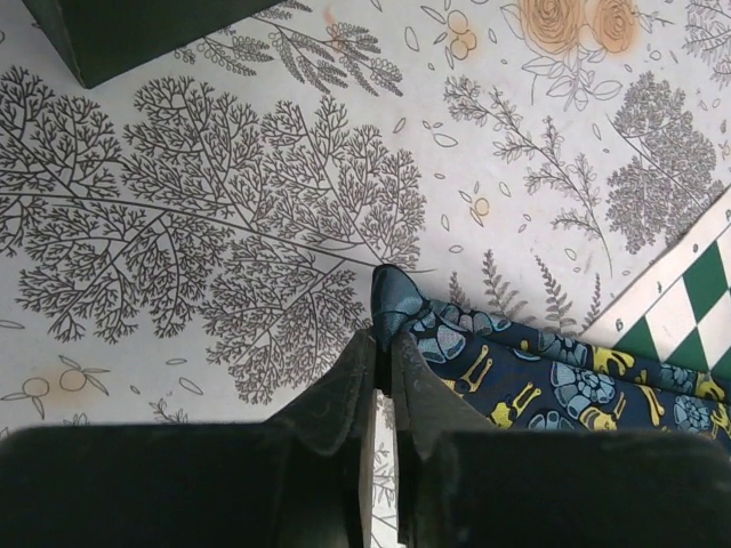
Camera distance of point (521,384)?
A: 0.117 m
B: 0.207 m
B
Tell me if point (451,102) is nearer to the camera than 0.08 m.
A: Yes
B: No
B
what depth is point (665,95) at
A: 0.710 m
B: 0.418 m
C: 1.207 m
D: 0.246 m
D
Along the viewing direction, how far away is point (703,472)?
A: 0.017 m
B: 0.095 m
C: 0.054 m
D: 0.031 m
D
